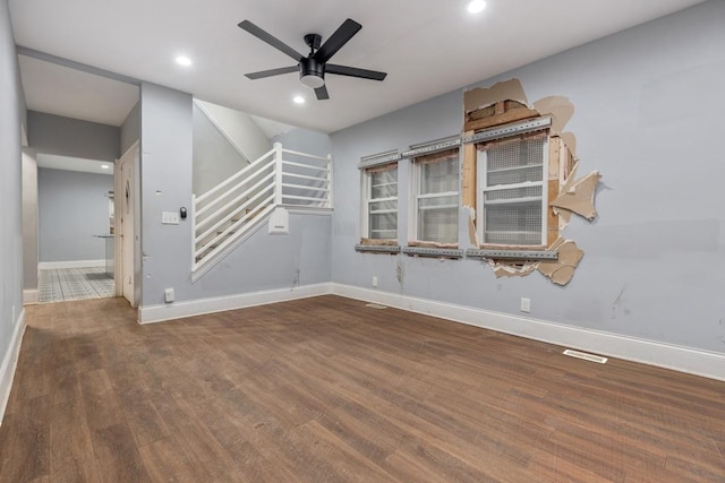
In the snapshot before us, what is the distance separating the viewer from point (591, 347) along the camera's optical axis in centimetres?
275

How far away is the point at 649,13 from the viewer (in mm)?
2402

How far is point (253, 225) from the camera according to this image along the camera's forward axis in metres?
4.50

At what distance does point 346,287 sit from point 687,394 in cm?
383

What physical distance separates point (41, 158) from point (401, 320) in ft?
29.7

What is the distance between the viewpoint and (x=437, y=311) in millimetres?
3883

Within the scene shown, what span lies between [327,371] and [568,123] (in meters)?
2.94

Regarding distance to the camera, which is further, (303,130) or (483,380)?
(303,130)

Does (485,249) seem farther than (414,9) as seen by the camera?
Yes

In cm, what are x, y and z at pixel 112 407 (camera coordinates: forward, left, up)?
(186, 143, -96)

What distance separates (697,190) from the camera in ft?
7.59

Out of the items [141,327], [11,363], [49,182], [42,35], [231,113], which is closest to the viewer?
[11,363]

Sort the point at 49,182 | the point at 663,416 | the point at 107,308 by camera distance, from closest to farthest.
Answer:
1. the point at 663,416
2. the point at 107,308
3. the point at 49,182

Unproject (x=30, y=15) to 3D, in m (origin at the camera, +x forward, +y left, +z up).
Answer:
(2.46, 2.52, 1.72)

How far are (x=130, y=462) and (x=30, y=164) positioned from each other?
206 inches

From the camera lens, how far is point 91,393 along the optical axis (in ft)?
6.66

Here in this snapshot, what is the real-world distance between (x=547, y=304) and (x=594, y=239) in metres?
0.71

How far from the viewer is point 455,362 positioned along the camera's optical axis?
2.55m

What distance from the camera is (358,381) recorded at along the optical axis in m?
2.21

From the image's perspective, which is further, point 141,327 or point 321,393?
point 141,327

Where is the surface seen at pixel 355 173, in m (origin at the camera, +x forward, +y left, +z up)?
(4.99, 0.11, 1.05)

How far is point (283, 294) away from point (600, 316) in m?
3.78

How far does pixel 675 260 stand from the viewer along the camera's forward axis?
7.87 feet
